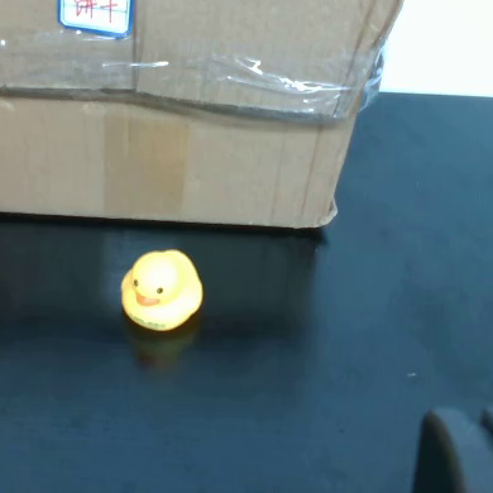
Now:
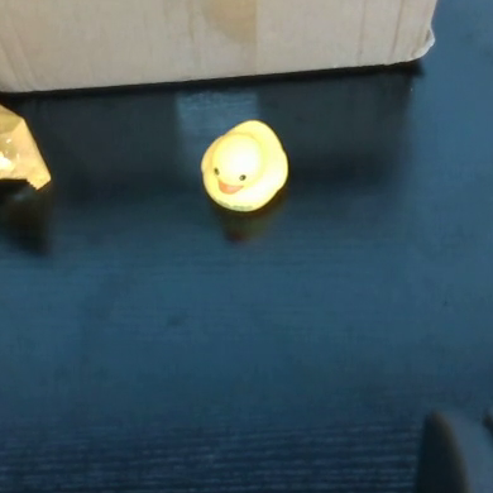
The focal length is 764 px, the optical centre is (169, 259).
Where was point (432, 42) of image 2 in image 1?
[335, 213]
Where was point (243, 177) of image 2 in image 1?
[160, 290]
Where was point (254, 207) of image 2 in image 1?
[168, 327]
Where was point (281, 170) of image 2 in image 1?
[196, 295]
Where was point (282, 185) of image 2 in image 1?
[196, 310]
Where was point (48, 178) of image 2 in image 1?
out of view
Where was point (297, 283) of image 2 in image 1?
[202, 400]
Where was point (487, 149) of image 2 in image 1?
[382, 306]
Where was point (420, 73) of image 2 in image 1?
[324, 242]
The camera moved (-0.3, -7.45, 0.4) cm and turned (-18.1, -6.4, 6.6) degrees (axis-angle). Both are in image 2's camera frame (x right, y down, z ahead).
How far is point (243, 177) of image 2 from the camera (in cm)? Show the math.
Match in image 1: (160, 290)
Lens distortion: small
Corrected for the turn = (160, 290) rotated by (18.1, 6.4, -6.6) degrees = (237, 39)
Parallax in y = 39 - 177 = -138 px
Pixels from centre = 39 - 259 = -220 px
Depth = (focal length · move down - pixels from centre · move ahead) / parallax = (764 · (-7.45) - (-220) · 0.4) / (-138) = (-5691.8 - (-88)) / (-138) = -5603.8 / (-138) = 40.6 cm
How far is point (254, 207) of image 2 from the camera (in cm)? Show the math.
Match in image 1: (168, 327)
Lens distortion: small
Corrected for the turn = (168, 327) rotated by (18.1, 6.4, -6.6) degrees = (249, 77)
Parallax in y = 77 - 207 = -130 px
Pixels from centre = 77 - 259 = -182 px
Depth = (focal length · move down - pixels from centre · move ahead) / parallax = (764 · (-7.45) - (-182) · 0.4) / (-130) = (-5691.8 - (-72.8)) / (-130) = -5619 / (-130) = 43.2 cm
